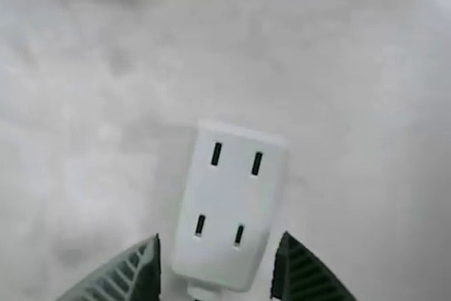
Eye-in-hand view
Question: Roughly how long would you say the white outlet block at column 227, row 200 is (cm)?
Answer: 4.7 centimeters

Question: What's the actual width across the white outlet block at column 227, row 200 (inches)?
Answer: 1.0 inches

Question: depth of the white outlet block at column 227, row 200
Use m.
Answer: 0.125 meters

